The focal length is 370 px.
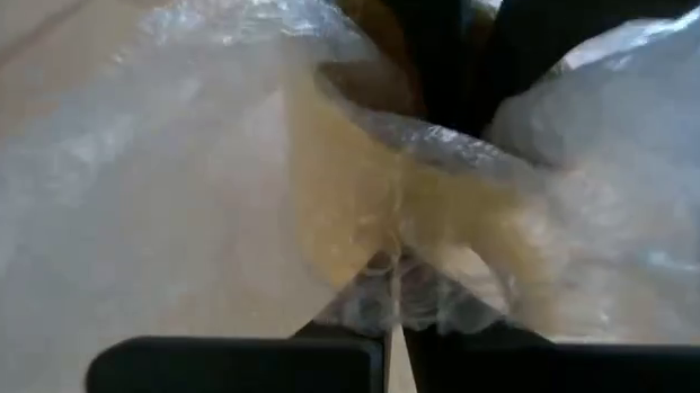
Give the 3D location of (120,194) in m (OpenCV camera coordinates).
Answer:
(-0.109, -0.001, 0.172)

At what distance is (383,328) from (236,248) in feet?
0.384

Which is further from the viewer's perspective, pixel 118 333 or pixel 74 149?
pixel 74 149

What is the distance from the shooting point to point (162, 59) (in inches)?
8.09

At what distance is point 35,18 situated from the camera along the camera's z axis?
216 millimetres

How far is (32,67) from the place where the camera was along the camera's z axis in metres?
0.200

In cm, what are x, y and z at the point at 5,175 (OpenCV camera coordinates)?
(-16.0, -1.0, 16.9)

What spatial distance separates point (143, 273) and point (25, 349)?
4.7 centimetres

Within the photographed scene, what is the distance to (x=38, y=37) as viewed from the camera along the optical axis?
210 millimetres

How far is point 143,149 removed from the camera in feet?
0.600

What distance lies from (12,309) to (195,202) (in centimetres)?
7.9

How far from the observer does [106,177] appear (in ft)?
0.573

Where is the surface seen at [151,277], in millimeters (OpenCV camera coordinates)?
(-86, 35, 157)

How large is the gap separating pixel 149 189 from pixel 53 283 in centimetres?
5.3

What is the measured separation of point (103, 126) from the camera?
187 millimetres

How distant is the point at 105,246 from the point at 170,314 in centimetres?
4.4

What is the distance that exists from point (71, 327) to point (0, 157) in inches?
3.72

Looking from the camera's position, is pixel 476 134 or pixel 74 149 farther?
pixel 74 149

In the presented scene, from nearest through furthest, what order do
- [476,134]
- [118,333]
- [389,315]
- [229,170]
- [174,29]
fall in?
1. [389,315]
2. [476,134]
3. [118,333]
4. [229,170]
5. [174,29]

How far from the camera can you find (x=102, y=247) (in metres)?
0.160

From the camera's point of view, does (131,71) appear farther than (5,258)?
Yes

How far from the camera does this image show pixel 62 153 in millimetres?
178

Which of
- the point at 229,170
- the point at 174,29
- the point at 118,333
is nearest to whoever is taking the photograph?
the point at 118,333
